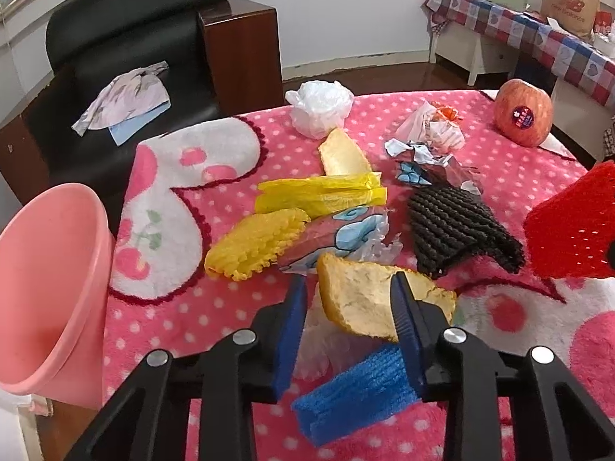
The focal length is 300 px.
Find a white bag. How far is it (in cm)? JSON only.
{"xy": [319, 107], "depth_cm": 25.7}
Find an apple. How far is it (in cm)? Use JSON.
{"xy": [524, 117], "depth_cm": 28.2}
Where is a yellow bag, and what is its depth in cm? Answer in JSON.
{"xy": [324, 194], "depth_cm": 21.1}
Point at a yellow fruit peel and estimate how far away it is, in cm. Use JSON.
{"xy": [362, 304], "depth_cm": 13.5}
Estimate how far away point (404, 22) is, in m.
1.530
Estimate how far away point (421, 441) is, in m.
0.125
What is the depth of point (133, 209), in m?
0.221
